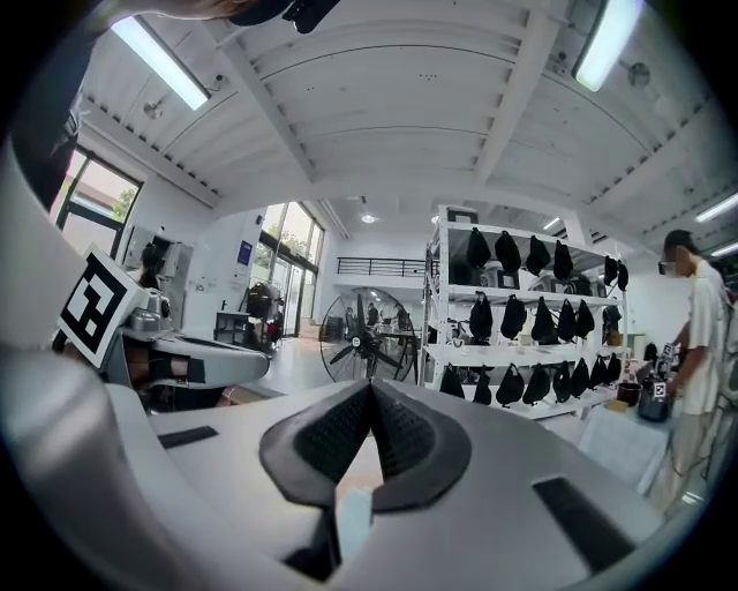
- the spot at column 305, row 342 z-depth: 4.8 m.
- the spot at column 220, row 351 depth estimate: 0.1 m.
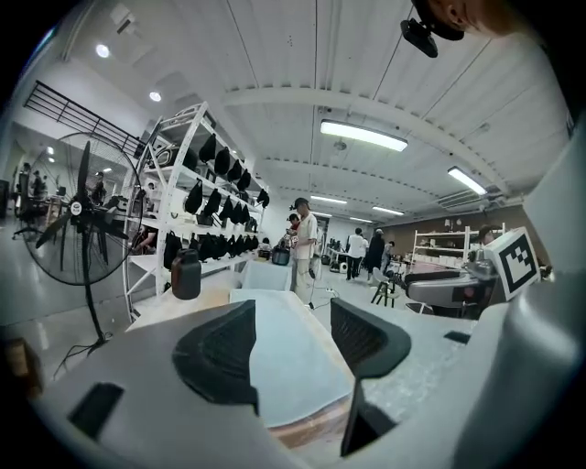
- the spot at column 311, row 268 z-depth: 2.1 m.
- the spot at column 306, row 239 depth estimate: 1.9 m.
